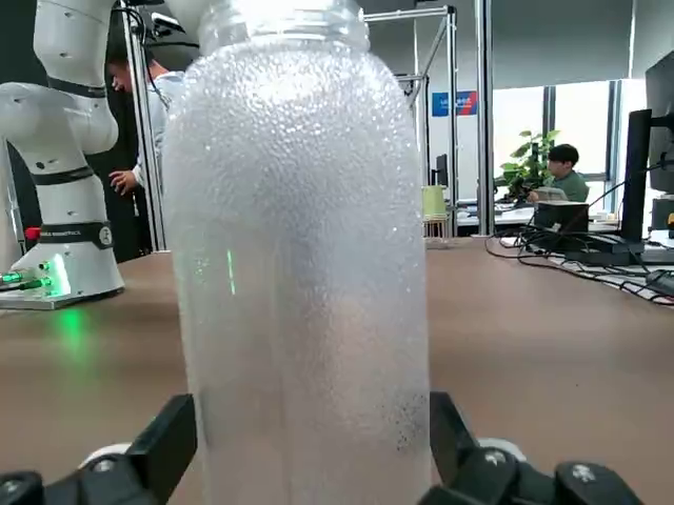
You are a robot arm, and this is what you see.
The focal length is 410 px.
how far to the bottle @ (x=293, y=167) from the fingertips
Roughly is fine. 4 inches.
